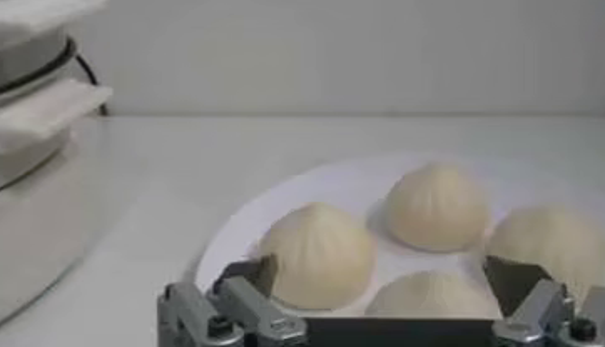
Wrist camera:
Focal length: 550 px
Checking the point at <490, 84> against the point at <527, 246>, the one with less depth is the point at <527, 246>.
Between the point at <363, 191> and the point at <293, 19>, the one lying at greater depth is the point at <293, 19>.
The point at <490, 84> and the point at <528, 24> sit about 81 millimeters from each other.
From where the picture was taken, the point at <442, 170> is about 403 millimeters away.
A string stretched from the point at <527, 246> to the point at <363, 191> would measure 158 millimeters.
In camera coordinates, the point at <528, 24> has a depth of 587 millimeters.
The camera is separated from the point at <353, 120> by 659 millimeters.
